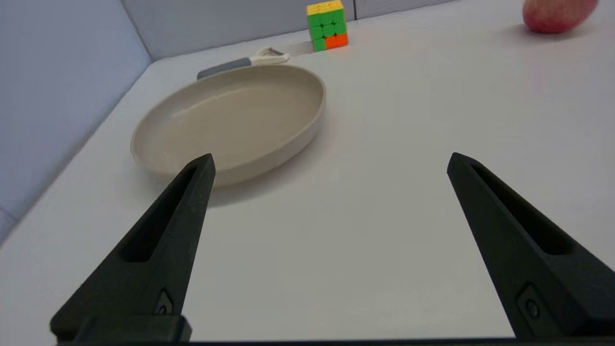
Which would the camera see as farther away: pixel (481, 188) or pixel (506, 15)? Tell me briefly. Between pixel (481, 188) and pixel (506, 15), the more distant from the lens is pixel (506, 15).
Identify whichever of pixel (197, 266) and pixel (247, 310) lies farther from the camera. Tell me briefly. Comparing pixel (197, 266) with pixel (247, 310), the object at greater depth is pixel (197, 266).
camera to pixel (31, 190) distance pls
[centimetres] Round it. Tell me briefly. From where the picture was taken, pixel (31, 190) is about 34 centimeters away.
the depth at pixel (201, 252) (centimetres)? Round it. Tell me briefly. From the viewpoint of this photo, pixel (201, 252) is 24 centimeters away.
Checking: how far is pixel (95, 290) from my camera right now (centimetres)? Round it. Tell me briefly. The camera sees pixel (95, 290) at a depth of 7 centimeters.
